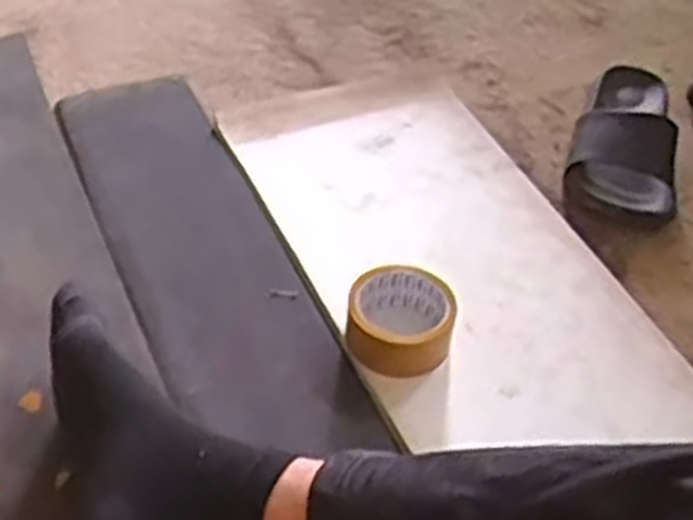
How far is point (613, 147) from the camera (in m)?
1.09
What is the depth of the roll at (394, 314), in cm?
89.7
